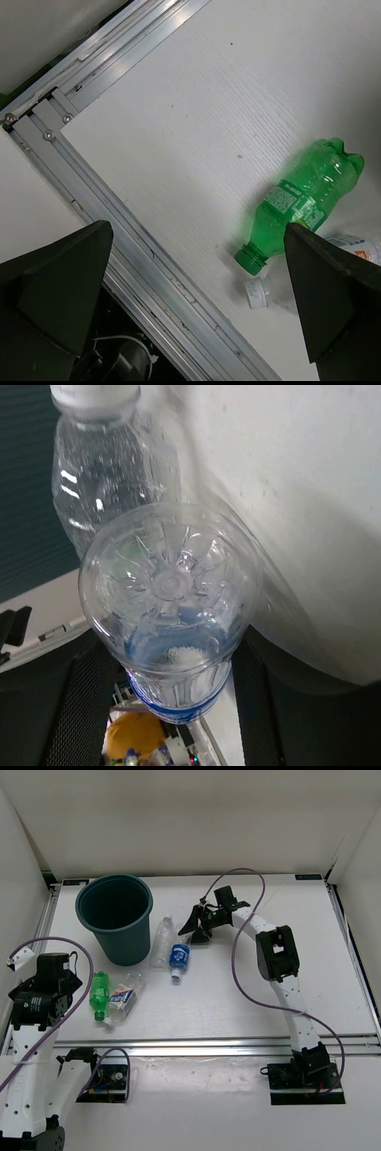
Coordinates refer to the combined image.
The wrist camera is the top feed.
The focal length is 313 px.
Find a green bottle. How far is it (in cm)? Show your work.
Location: (302, 202)
Edges: (244, 268), (344, 151)
Size in the image = √((344 − 244)² + (268 − 151)²) = 154 px
Physical size ≈ 15.3 cm
Distance = focal length × physical size ÷ size in the image = 313 × 15.3 ÷ 154 = 31.1 cm
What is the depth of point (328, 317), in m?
0.096
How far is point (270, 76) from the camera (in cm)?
35.3
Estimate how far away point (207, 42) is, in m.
0.350
